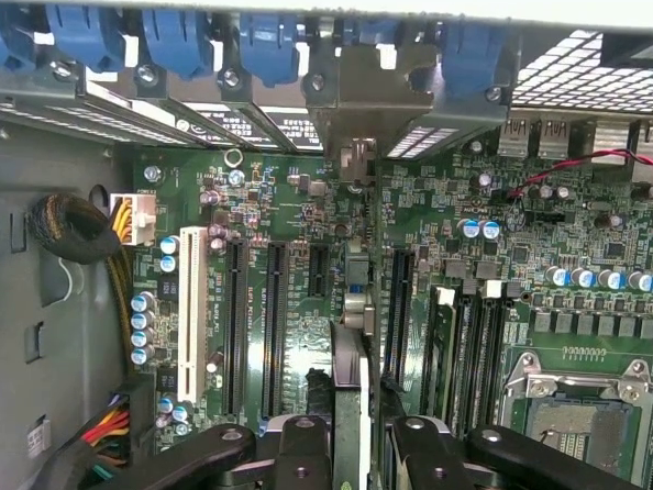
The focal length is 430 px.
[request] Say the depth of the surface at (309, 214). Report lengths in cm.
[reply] Approximately 21.4 centimeters.
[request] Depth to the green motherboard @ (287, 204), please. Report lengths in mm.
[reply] Maybe 214 millimeters.
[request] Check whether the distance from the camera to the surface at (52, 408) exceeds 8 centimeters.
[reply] Yes.
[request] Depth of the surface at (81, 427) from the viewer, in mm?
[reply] 186 millimeters, roughly.
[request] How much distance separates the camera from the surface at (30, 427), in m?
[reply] Estimated at 0.164 meters.
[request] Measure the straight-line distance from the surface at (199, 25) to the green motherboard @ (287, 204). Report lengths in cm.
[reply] They're about 12.7 centimeters apart.
